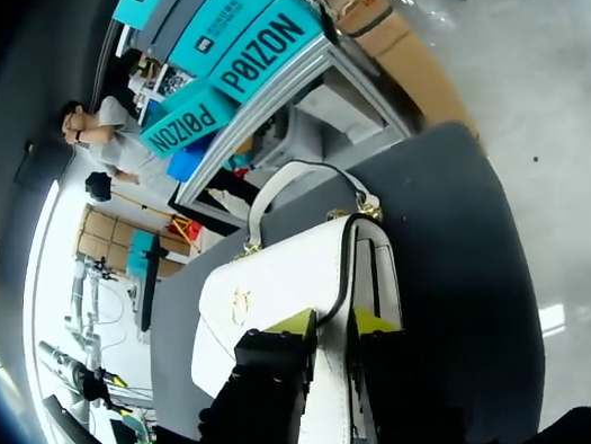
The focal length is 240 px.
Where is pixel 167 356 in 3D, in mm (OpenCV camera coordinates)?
(-390, 385, 540)

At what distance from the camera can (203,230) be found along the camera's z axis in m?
3.073

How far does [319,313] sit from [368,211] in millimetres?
86

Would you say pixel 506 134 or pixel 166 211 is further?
pixel 166 211

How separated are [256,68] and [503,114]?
3.073 feet

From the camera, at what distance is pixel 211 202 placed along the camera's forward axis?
1.378 metres

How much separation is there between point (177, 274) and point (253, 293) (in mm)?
551

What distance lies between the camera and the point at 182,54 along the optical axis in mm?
506

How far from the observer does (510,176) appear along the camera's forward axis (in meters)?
0.555

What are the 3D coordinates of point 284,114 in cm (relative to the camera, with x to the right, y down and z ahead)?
(-7.5, -58.2, 120.5)

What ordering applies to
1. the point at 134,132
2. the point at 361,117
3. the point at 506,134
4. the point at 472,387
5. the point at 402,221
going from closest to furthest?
the point at 472,387 < the point at 402,221 < the point at 506,134 < the point at 361,117 < the point at 134,132

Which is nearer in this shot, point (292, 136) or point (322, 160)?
point (292, 136)

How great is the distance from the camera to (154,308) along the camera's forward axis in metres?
0.849

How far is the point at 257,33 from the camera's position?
47.5 cm

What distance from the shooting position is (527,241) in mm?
467

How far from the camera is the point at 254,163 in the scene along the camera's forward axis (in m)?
1.258

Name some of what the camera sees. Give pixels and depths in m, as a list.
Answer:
- handle (279, 180): 0.269 m
- bag (263, 278): 0.155 m
